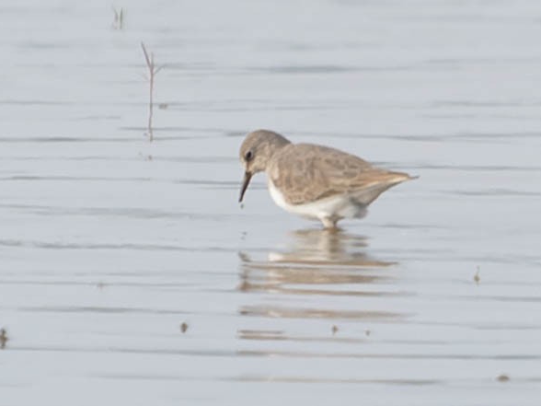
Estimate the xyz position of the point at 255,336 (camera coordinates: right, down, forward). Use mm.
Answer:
(-74, 648, 10117)

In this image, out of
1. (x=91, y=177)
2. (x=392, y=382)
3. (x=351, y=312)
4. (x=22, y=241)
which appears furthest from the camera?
(x=91, y=177)

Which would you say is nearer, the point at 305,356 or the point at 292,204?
the point at 305,356

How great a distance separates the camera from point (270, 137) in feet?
48.9

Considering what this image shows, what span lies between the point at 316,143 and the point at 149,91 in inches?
138

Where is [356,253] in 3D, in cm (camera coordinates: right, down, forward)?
(54, 32, 1300)

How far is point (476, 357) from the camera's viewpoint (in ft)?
31.6

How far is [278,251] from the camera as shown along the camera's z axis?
13.0 metres

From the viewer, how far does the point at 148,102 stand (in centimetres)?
1998

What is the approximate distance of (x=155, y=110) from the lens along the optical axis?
19.5m

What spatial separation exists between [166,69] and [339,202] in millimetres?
8596

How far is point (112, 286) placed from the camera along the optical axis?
452 inches

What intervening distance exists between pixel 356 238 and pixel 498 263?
1.61 m

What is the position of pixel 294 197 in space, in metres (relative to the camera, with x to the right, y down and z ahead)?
(0.17, -0.04, 14.12)

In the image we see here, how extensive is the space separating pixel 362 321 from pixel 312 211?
374cm

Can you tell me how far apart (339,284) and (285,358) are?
84.0 inches

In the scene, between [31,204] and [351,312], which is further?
[31,204]

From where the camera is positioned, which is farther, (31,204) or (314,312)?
(31,204)

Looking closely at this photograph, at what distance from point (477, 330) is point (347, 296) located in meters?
1.14

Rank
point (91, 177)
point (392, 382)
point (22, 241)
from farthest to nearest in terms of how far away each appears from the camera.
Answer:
point (91, 177) > point (22, 241) > point (392, 382)

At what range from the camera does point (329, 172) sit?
46.6 ft

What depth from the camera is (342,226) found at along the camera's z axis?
47.8 feet

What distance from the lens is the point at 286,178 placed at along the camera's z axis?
1430cm
